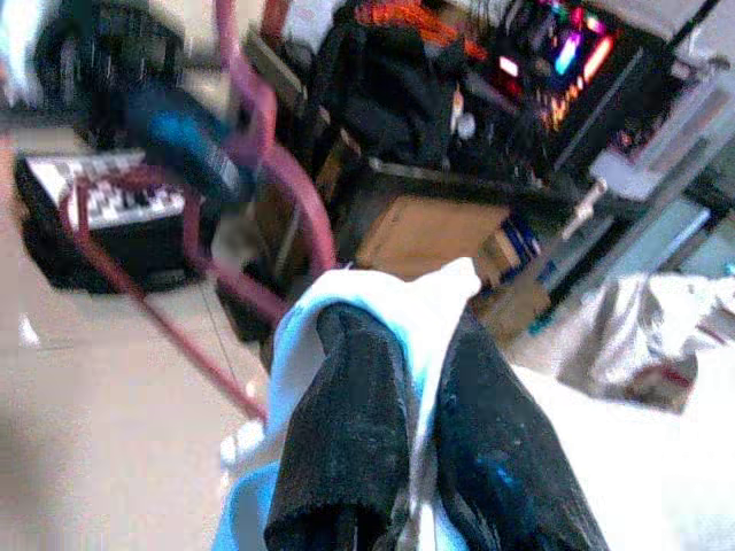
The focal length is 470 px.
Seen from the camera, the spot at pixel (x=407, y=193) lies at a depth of 102.9 cm.
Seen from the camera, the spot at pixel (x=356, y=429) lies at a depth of 5.9 cm.
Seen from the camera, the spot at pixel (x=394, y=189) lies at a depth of 100.4 cm.
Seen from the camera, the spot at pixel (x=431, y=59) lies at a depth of 96.3 cm.
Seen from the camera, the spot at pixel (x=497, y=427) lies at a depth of 6.1 cm.
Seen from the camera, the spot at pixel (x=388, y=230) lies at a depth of 110.5 cm.
